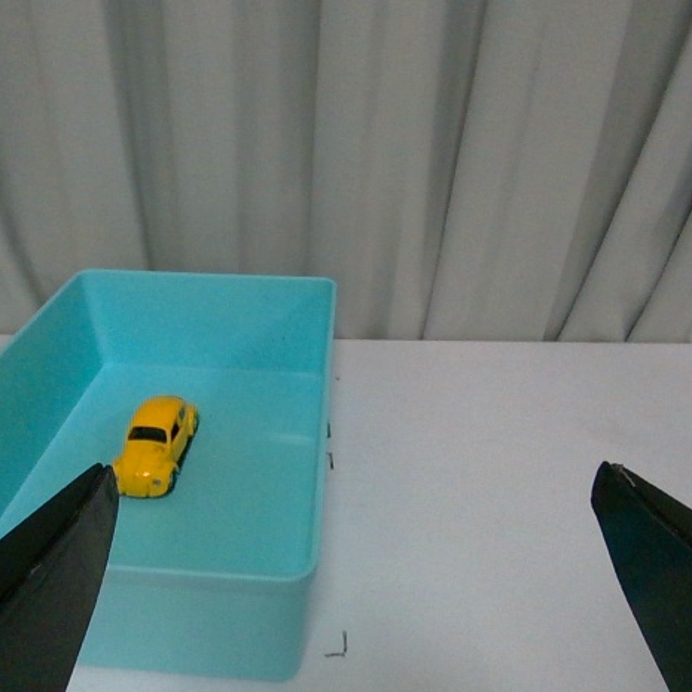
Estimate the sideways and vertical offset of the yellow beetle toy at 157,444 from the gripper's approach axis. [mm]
Shift 105mm to the left and 204mm down.
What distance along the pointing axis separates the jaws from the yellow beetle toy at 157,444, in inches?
Approximately 10.0in.
